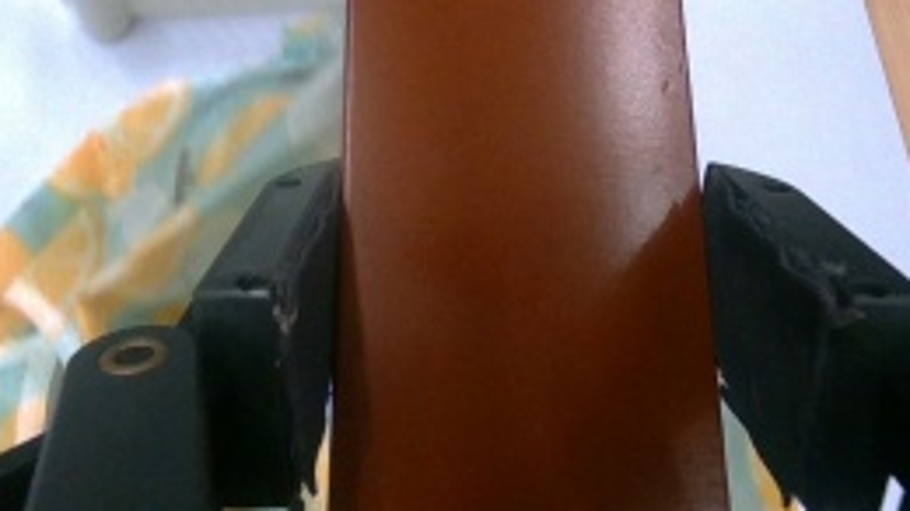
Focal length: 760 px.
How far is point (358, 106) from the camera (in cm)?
9.1
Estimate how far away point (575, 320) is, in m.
0.083
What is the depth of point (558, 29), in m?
0.092
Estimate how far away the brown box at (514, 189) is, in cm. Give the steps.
Physical size: about 4.0 cm
Edges: (348, 189), (698, 189)
Apparent size = 698 - 348 = 350 px
Depth = focal length * physical size / apparent size = 760 * 4.0 / 350 = 8.7 cm
